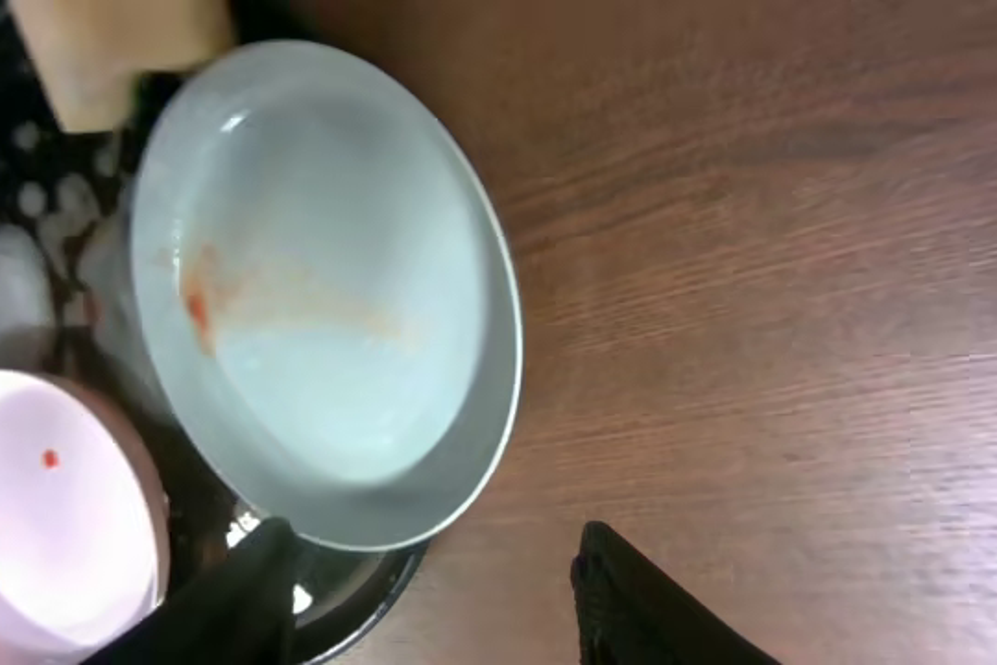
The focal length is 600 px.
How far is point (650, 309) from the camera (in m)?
0.210
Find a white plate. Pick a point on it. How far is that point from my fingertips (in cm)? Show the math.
Where the fingertips would meet: at (430, 551), depth ≈ 9.5 cm
White plate: at (329, 303), depth ≈ 25.3 cm
Ahead = object depth − fingertip depth = 25.3 − 9.5 = 15.8 cm
Right of the fingertips ≈ -4.3 cm
Down from the fingertips ≈ -4.6 cm
Total distance = √(ahead² + right² + down²) = √(15.8² + (-4.3)² + (-4.6)²) = 17.0 cm
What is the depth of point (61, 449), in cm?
33.0
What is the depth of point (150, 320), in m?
0.278
